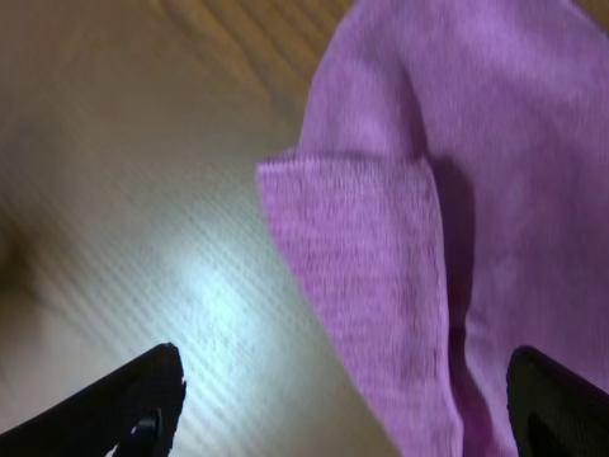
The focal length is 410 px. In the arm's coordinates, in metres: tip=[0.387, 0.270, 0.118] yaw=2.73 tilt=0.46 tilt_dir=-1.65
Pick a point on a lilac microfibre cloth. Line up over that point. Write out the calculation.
Lilac microfibre cloth: pixel (505, 191)
Spot straight below the gripper: (379, 295)
Offset right in the image ≈ 0.063 m
Offset up in the image ≈ 0.054 m
Image right, in the arm's axes = (cos(yaw), sin(yaw)) = (cos(2.73), sin(2.73)) = (-0.916, 0.400)
Image up, in the arm's axes = (-sin(yaw), cos(yaw)) = (-0.400, -0.916)
Move = offset right · image right + offset up · image up = 0.063 · (-0.916, 0.400) + 0.054 · (-0.400, -0.916) = (-0.079, -0.024) m
Target = tip + move = (0.387, 0.270) + (-0.079, -0.024) = (0.308, 0.246) m
Distance to move = √((-0.079)² + (-0.024)²) = 0.083 m
Lined up to begin with (within 0.02 m)? 0.083 ≥ 0.02, so no
